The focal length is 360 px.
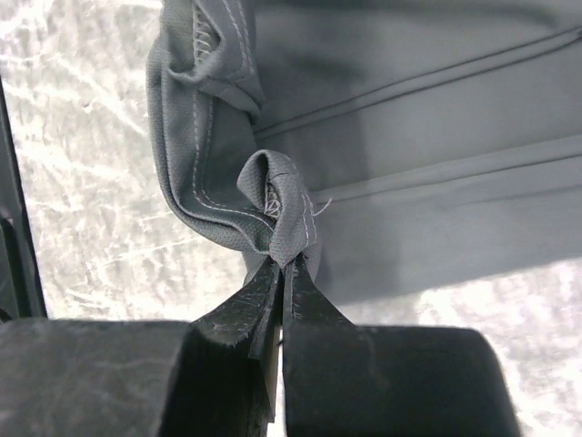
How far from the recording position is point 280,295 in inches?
4.05

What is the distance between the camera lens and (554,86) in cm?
20.5

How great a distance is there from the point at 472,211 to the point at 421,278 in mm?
52

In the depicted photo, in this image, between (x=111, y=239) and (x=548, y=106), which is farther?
(x=111, y=239)

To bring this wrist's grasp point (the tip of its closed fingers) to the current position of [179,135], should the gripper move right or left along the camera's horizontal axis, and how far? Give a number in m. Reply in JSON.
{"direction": "left", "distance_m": 0.038}

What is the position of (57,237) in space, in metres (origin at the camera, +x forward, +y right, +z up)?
(0.281, -0.191, -0.016)

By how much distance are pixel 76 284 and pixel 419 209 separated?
0.264 metres

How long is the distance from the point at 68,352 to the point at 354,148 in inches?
8.41

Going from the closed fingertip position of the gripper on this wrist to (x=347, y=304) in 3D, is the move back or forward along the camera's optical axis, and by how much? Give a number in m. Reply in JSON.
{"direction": "forward", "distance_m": 0.090}

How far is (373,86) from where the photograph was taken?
22.5cm

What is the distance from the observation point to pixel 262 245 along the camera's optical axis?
131 millimetres

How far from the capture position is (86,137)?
26.9 cm

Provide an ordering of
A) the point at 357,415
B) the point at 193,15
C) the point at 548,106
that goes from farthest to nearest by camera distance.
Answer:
the point at 548,106 → the point at 193,15 → the point at 357,415

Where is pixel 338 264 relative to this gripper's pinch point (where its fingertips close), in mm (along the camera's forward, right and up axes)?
(89, 32, -13)

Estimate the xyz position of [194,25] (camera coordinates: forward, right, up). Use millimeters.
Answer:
(123, -36, 66)

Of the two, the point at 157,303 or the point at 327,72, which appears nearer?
the point at 327,72

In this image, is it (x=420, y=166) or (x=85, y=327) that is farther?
(x=420, y=166)

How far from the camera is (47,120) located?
0.902 ft

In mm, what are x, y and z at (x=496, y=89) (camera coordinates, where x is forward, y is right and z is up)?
(211, 118, 75)

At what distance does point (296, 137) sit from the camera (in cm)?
23.7

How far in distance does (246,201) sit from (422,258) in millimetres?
135

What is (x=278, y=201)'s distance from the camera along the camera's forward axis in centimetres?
12.6

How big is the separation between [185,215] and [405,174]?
0.473ft

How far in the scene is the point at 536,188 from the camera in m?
0.211

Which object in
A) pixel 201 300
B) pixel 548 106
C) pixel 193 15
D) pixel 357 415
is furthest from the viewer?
pixel 201 300

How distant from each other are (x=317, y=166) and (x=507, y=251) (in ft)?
0.422

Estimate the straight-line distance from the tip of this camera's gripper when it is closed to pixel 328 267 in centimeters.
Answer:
9.5
